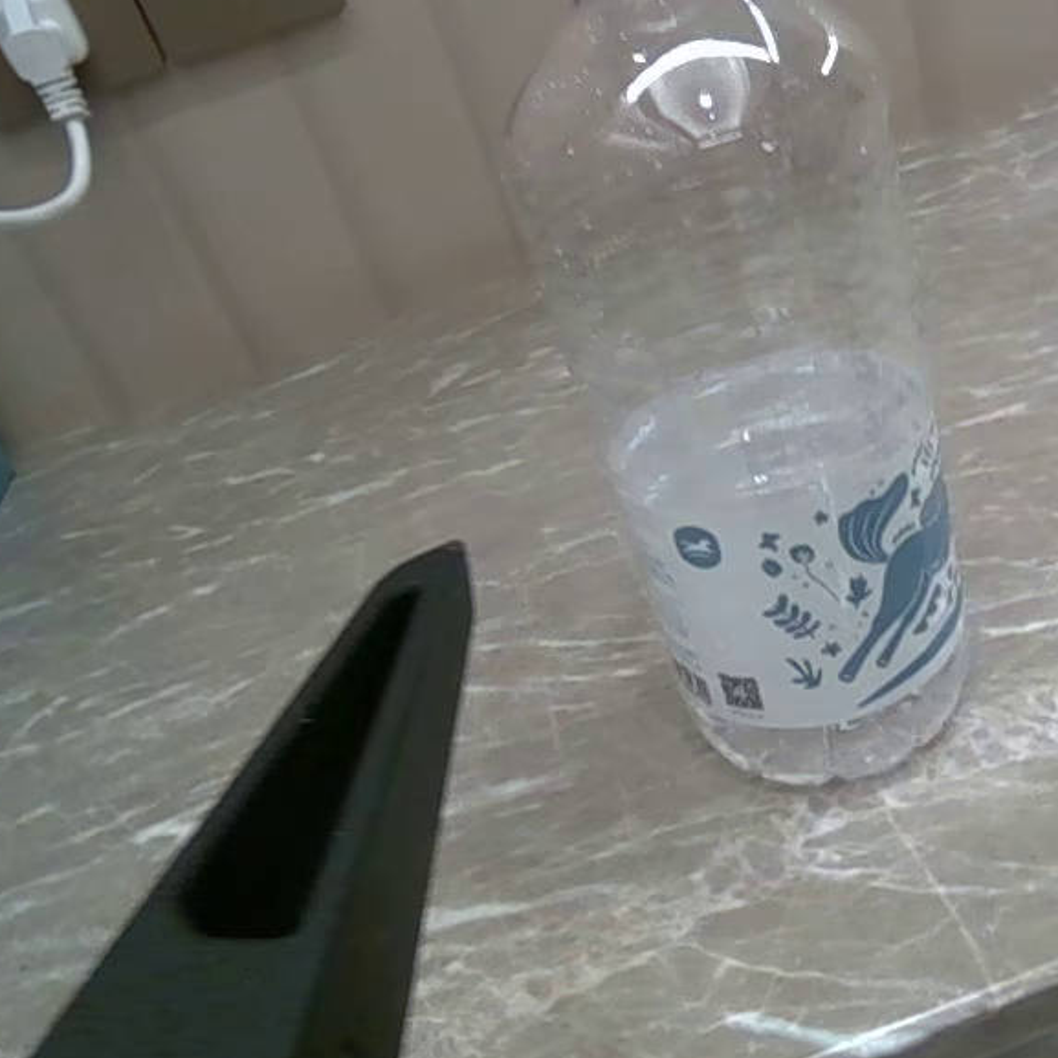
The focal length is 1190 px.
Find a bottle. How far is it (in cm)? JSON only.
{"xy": [697, 132], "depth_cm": 19.1}
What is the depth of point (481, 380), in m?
0.559
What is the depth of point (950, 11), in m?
0.631
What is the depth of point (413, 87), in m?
0.575
